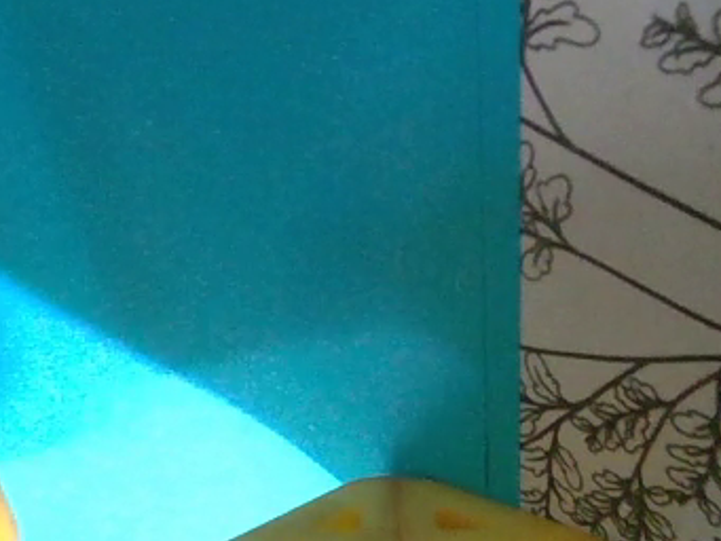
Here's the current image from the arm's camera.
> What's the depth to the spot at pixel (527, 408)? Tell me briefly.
Around 7.4 centimetres.
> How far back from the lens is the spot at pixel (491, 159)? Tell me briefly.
Close to 6.4 centimetres.
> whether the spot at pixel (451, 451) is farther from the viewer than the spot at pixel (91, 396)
Nope.
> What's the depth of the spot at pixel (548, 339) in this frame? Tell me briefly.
Somewhere near 6.9 centimetres.
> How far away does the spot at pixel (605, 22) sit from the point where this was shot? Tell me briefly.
About 5.3 centimetres from the camera.
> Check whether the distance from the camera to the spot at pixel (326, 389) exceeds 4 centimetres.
Yep.
